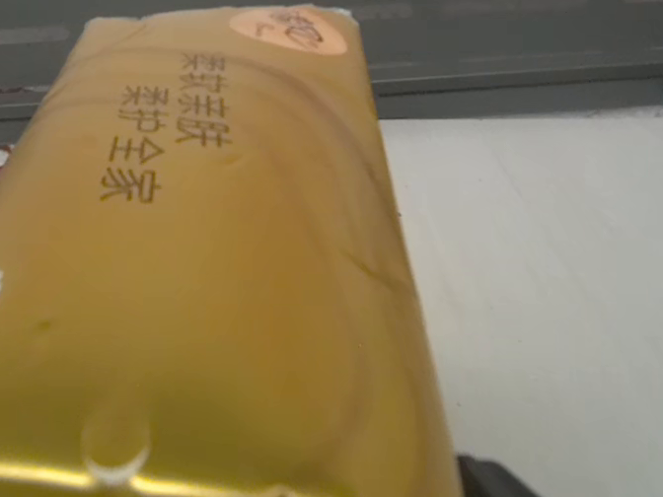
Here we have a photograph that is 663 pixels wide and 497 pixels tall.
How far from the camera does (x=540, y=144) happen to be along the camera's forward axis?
0.292 meters

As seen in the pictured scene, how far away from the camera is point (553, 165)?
0.279m

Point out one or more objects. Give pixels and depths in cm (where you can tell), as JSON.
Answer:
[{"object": "gold tissue pack", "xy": [171, 314]}, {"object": "grey slotted wall rack", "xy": [425, 8], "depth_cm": 36.1}]

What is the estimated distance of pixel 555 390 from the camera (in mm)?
195

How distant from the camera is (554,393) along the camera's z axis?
194 mm

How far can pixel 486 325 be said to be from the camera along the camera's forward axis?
8.23 inches

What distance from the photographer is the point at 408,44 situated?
35.4cm
